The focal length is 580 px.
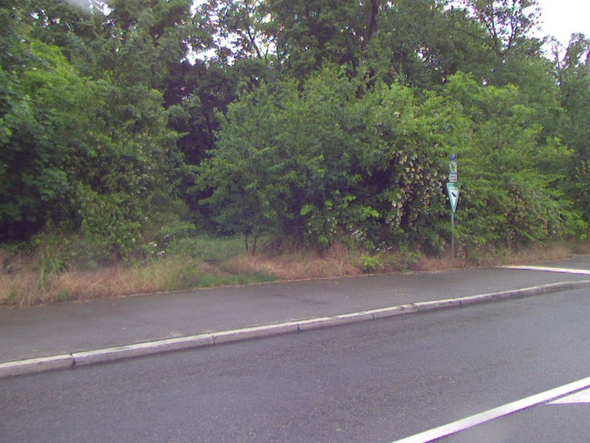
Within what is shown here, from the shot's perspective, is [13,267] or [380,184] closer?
[13,267]

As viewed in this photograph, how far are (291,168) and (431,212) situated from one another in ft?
14.1

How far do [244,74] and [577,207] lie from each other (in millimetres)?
14180

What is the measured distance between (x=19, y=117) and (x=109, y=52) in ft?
10.9

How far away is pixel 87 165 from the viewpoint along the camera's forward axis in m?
11.9

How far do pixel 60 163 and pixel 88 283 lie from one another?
9.49ft

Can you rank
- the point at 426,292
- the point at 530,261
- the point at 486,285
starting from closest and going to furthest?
the point at 426,292 → the point at 486,285 → the point at 530,261

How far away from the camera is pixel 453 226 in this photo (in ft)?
51.7

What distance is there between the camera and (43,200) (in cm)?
1134

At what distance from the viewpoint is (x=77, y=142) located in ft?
38.0

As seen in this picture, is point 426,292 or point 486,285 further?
point 486,285

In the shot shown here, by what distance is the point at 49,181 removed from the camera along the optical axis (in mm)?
10610

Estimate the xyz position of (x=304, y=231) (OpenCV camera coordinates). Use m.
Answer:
(0.20, 0.23, 14.16)

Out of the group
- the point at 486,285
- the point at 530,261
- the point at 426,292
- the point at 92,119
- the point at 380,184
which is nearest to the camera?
the point at 426,292

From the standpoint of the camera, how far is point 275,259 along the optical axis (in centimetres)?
1338

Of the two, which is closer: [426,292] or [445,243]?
[426,292]

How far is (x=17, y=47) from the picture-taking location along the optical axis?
12.3 metres

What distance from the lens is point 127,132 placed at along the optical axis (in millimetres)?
12385

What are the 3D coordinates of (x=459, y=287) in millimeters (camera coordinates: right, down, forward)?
(2863, 1098, 10445)

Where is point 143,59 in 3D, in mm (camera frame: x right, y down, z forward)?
(-3560, -3650, 13205)

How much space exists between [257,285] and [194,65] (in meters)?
16.5

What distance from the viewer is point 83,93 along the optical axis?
423 inches

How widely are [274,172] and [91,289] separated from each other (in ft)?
15.9
